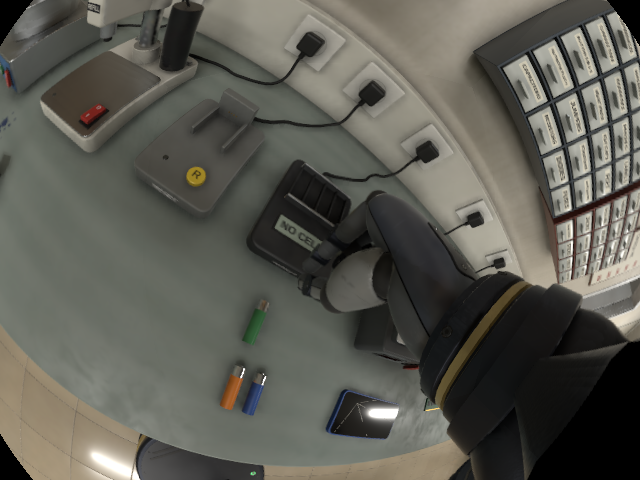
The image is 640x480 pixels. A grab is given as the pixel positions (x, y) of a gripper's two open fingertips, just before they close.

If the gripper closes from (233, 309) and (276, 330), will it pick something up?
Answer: Yes

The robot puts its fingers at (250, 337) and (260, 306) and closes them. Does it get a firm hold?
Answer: No

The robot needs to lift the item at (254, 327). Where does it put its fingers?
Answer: [[240, 314], [269, 328]]

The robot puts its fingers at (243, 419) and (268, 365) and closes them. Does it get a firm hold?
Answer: Yes

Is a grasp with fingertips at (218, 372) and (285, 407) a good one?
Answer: No

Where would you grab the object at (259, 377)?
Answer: [[241, 426], [267, 356]]

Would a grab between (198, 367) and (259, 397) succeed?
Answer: No

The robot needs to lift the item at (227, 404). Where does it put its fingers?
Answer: [[223, 412], [241, 357]]

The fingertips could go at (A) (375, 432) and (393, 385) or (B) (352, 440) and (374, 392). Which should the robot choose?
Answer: B

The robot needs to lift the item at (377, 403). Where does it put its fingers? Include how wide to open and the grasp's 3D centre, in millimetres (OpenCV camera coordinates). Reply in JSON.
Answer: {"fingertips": [[355, 442], [376, 391]], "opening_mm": 90, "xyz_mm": [70, 268, 262]}

